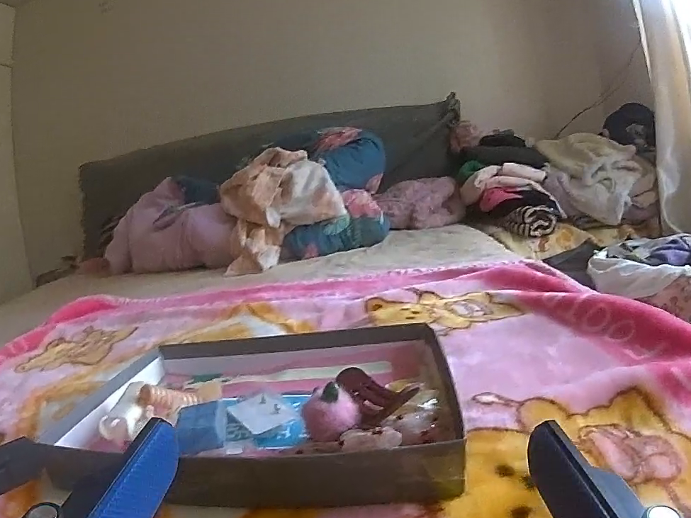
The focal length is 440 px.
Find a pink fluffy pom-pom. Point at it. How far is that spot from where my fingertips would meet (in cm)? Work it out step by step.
Where the fingertips would meet: at (356, 423), depth ~ 12.9 cm
Pink fluffy pom-pom: at (330, 412), depth ~ 27.0 cm
Ahead = object depth - fingertip depth = 27.0 - 12.9 = 14.1 cm
Right of the fingertips ~ -1.5 cm
Down from the fingertips ~ 3.3 cm
Straight-line distance = sqrt(ahead**2 + right**2 + down**2) = sqrt(14.1**2 + (-1.5)**2 + 3.3**2) = 14.6 cm
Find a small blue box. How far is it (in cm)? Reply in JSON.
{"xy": [200, 428], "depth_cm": 24.6}
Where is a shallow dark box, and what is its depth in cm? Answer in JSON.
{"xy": [425, 473], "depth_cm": 22.6}
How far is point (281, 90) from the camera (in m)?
2.215
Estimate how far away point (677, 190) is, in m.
1.349
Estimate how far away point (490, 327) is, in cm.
50.3
